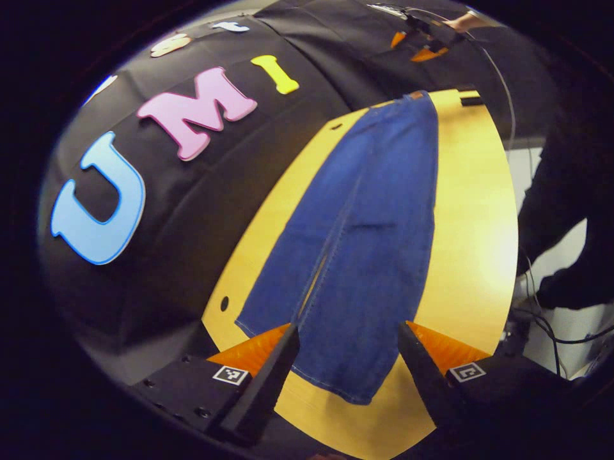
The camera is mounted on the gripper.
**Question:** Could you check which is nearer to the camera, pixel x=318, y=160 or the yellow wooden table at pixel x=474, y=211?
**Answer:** That would be the yellow wooden table at pixel x=474, y=211.

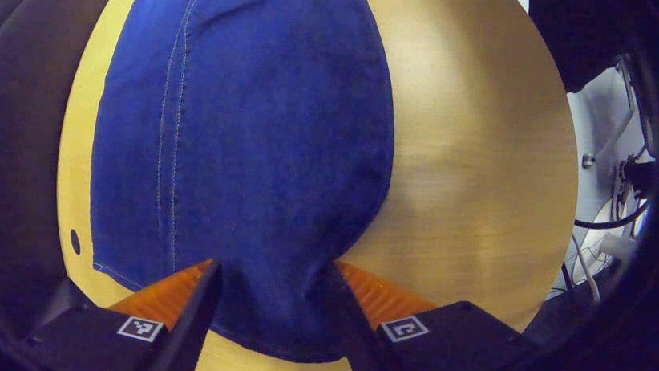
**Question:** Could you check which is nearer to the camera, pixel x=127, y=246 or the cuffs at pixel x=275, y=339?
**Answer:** That would be the cuffs at pixel x=275, y=339.

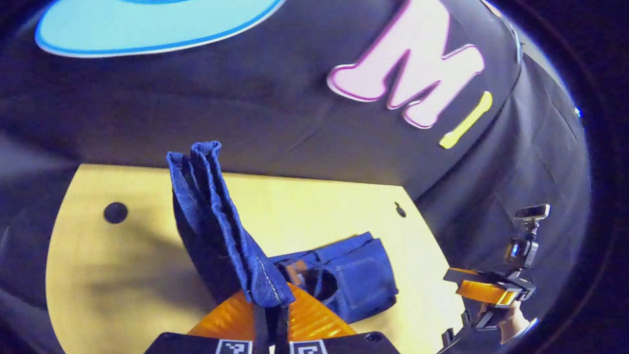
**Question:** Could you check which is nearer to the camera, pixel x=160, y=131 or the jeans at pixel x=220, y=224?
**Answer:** That would be the jeans at pixel x=220, y=224.

